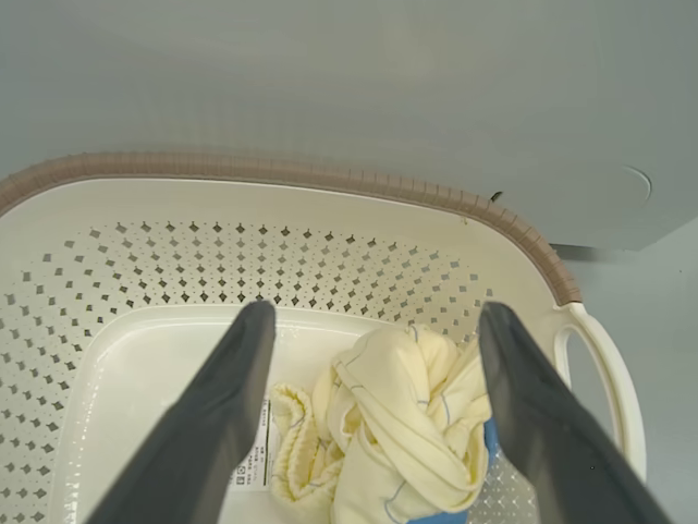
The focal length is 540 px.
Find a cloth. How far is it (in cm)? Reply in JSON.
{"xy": [380, 465], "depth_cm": 22.9}
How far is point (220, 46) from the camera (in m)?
0.209
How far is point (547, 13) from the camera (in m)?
0.204
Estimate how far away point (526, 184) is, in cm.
33.1
